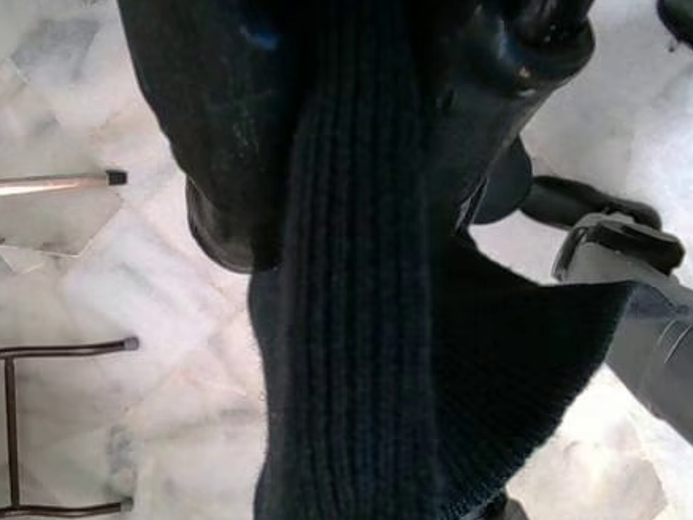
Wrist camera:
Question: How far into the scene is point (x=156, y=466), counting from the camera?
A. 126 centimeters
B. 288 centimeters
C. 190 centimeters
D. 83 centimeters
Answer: A

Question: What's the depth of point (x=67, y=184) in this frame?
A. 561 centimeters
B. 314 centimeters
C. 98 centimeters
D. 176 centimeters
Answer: C

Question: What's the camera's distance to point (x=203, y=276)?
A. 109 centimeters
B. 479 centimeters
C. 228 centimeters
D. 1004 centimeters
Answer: A

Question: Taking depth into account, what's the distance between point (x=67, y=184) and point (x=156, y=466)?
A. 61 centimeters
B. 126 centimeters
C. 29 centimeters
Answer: A

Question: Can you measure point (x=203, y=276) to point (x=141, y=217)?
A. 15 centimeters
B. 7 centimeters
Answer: A

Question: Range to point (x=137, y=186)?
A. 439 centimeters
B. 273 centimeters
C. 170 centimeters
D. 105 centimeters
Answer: D

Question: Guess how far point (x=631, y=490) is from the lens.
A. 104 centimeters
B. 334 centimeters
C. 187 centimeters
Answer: A

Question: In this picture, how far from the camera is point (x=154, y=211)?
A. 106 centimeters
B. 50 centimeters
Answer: A

